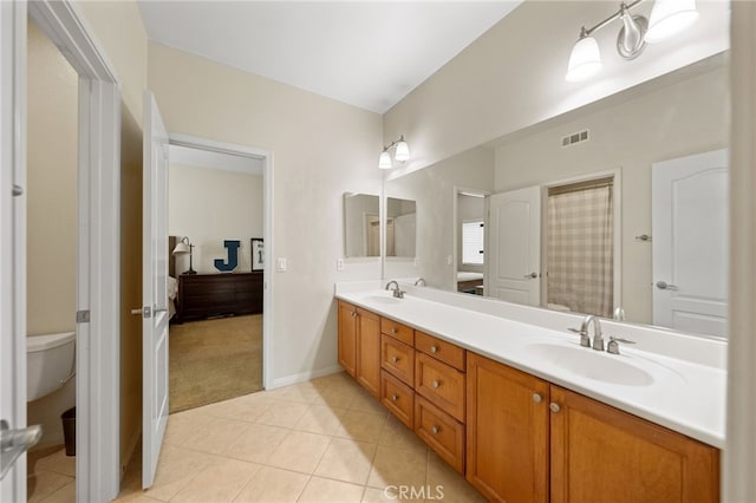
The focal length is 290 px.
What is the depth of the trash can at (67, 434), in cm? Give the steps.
Edge pixels: (68, 408), (68, 456)
Real size ≈ 27.6 cm
Size in pixels = 456 − 408 = 48 px
Depth = focal length × real size / size in pixels = 290 × 27.6 / 48 = 166.8 cm
